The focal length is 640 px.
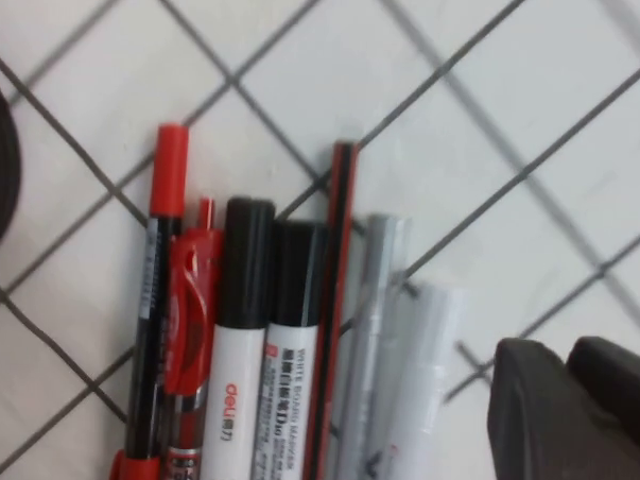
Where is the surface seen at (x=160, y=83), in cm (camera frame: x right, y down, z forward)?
(-4.8, -4.7, 19.6)

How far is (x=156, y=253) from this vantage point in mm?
192

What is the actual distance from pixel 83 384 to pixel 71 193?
6.2 cm

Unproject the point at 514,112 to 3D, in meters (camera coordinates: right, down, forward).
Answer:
(0.058, -0.039, 0.197)

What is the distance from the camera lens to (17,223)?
20.1cm

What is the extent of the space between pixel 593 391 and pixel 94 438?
0.167m

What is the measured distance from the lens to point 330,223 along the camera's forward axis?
0.638 feet

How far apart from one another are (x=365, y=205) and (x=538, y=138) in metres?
0.056

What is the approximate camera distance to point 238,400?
0.194m

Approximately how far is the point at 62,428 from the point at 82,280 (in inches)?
1.95

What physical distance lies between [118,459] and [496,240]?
5.45 inches

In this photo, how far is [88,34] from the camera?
19.4cm

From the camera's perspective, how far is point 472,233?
0.202 metres

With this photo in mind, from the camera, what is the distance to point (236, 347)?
0.191m

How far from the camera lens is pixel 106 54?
0.195m

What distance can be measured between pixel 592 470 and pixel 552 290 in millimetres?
145

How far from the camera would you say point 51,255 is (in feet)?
0.664

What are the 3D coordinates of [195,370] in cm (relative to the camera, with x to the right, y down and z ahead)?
(-3.8, 4.0, 19.5)
